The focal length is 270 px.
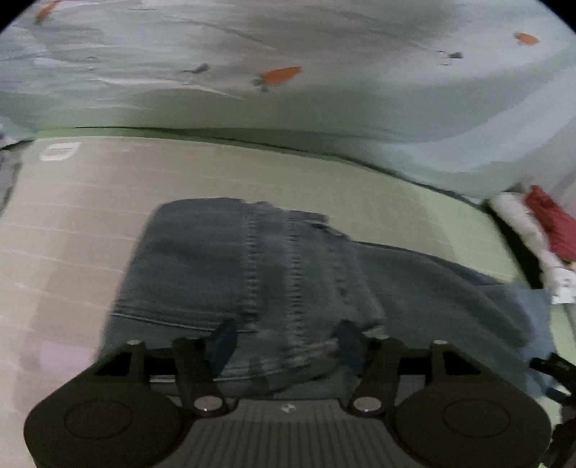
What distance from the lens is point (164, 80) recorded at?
1.046 feet

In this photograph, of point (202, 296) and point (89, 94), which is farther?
point (89, 94)

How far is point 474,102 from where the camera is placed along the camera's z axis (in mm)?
325

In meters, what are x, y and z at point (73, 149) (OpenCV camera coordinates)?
(-0.401, -0.210, 0.345)

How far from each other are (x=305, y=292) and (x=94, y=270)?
23.3 cm

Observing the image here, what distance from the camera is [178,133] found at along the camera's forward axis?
42.0 cm

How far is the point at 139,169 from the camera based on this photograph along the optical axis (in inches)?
13.86

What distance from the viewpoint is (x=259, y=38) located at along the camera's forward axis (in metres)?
0.287

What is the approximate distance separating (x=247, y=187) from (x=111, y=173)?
22.1 centimetres

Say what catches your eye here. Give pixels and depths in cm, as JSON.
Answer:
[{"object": "pale carrot-print fabric", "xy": [288, 72], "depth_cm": 32.7}, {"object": "jeans", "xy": [273, 274], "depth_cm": 23.2}]

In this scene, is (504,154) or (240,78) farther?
(504,154)

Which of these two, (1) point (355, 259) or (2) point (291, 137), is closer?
(1) point (355, 259)

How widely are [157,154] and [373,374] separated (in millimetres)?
445

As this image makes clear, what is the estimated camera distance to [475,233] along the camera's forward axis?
468mm

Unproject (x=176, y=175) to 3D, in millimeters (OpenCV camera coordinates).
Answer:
(-167, -129, 360)

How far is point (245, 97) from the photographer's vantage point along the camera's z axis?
0.358 m

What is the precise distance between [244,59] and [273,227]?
0.277 meters

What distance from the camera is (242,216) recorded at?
0.260 metres
